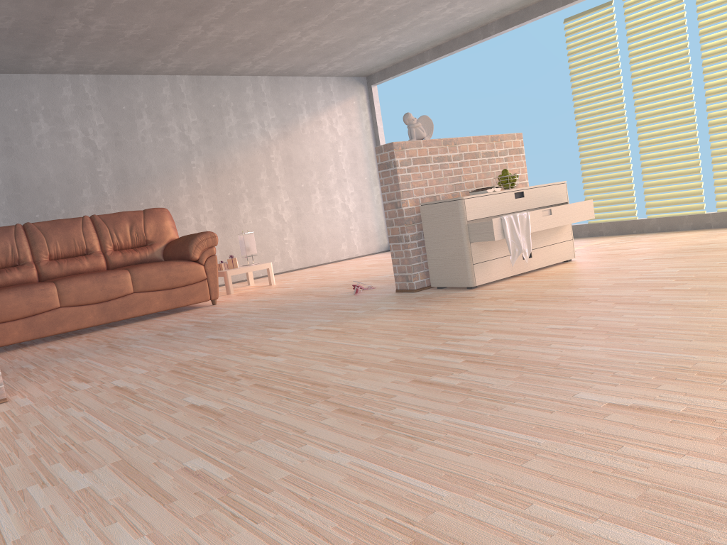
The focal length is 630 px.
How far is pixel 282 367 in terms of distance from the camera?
8.97 feet

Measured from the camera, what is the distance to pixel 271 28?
6017 millimetres

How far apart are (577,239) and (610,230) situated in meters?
0.33

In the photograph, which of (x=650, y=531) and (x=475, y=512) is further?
(x=475, y=512)

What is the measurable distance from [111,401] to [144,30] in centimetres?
403

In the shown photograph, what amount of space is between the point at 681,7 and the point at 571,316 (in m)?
4.02

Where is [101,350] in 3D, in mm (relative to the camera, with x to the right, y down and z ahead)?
(-1653, 496, 3978)

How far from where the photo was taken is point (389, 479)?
4.74 ft

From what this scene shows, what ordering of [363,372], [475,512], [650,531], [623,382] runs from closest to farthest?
[650,531]
[475,512]
[623,382]
[363,372]

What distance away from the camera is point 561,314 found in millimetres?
2956

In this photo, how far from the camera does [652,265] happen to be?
4014 millimetres

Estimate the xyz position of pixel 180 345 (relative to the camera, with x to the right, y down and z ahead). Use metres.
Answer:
(-1.08, 0.43, 3.71)

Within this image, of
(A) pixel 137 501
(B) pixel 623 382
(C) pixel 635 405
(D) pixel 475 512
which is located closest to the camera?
(D) pixel 475 512

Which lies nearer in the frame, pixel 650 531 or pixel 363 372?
pixel 650 531

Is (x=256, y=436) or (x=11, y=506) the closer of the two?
(x=11, y=506)

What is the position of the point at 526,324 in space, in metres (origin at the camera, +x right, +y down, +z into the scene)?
(0.74, 0.24, 2.85)

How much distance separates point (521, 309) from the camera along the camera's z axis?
127 inches

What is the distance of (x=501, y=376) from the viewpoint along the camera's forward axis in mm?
2111

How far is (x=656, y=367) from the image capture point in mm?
1951

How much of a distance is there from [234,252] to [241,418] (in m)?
5.65

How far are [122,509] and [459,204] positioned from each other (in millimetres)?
3028

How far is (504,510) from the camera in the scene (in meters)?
1.22

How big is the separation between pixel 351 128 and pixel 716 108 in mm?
4614
